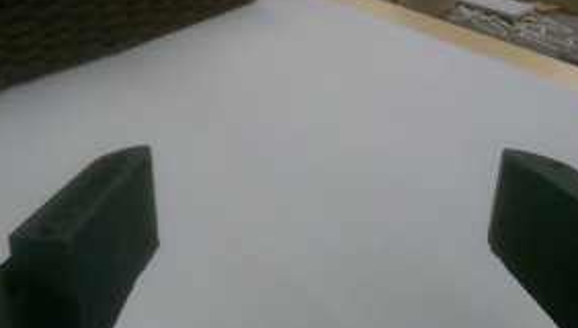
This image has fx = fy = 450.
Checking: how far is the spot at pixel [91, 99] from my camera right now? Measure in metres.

0.342 metres

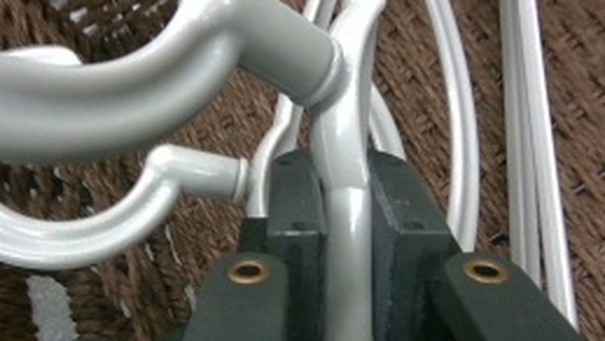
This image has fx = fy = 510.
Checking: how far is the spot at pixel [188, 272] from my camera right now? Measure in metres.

0.215 metres

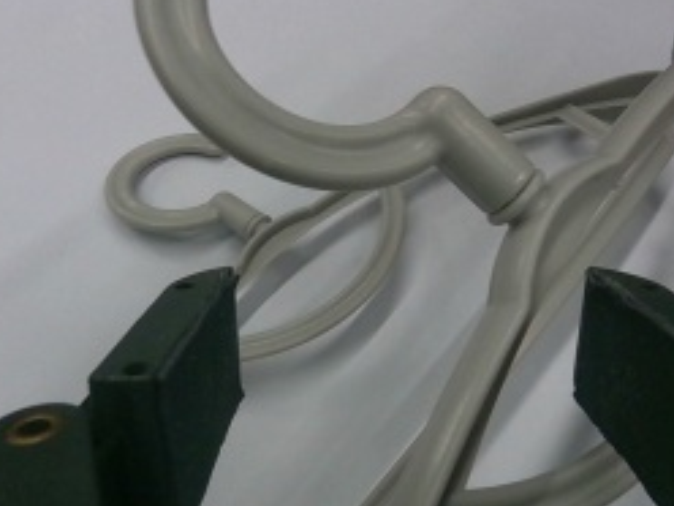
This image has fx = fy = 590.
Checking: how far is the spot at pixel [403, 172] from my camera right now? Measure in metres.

0.107 metres

